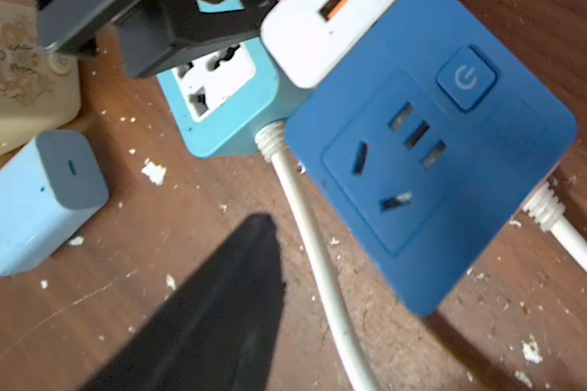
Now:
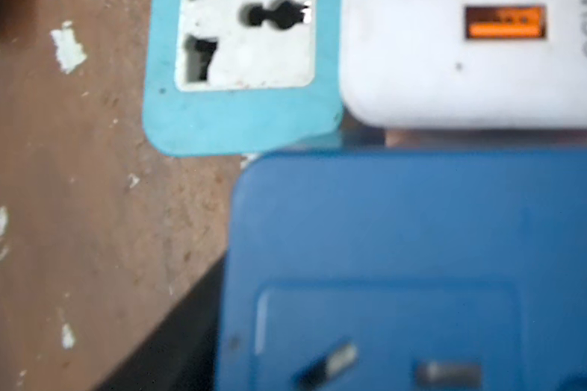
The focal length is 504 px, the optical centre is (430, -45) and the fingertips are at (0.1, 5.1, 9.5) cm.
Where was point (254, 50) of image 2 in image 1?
[222, 78]
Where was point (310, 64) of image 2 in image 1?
[248, 60]
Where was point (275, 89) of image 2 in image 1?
[241, 87]
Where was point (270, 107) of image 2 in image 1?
[243, 96]
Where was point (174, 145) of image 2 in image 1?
[211, 148]
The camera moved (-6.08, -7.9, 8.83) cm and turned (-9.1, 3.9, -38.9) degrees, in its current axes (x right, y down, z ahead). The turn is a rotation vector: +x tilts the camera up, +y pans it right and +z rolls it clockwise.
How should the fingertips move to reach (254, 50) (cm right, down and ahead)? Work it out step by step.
Same point in image 1: (222, 78)
Lens distortion: small
With the camera's turn undone = (222, 78) rotated by (9.1, -3.9, 38.9) degrees = (178, -168)
Parallax in y = -168 - 50 = -218 px
Pixels from centre = -168 - (-45) = -123 px
Depth = (focal length * move down - pixels from centre * move ahead) / parallax = (504 * (-7.9) - (-123) * 8.83) / (-218) = (-3981.6 - (-1086.09)) / (-218) = -2895.51 / (-218) = 13.3 cm
Right of the camera ~ -4.7 cm
Down from the camera ~ 2.3 cm
Offset = (right, down, depth) - fingertips = (-4.7, 2.3, 13.3) - (0.1, 5.1, 9.5) = (-4.8, -2.8, 3.8) cm
Would the fingertips close on that exact spot? no
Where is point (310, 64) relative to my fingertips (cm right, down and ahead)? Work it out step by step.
Same point in image 1: (248, 60)
Lens distortion: small
With the camera's turn undone = (248, 60) rotated by (9.1, -3.9, 38.9) degrees = (210, -166)
Parallax in y = -166 - 64 = -230 px
Pixels from centre = -166 - (-45) = -121 px
Depth = (focal length * move down - pixels from centre * move ahead) / parallax = (504 * (-7.9) - (-121) * 8.83) / (-230) = (-3981.6 - (-1068.43)) / (-230) = -2913.17 / (-230) = 12.7 cm
Right of the camera = (x - centre x) * depth / focal length = (310 - 430) * 12.7 / 504 = -3.0 cm
Down from the camera = (y - centre y) * depth / focal length = (64 - (-45)) * 12.7 / 504 = 2.7 cm
Offset = (right, down, depth) - fingertips = (-3.0, 2.7, 12.7) - (0.1, 5.1, 9.5) = (-3.1, -2.4, 3.2) cm
Would the fingertips close on that exact spot? no
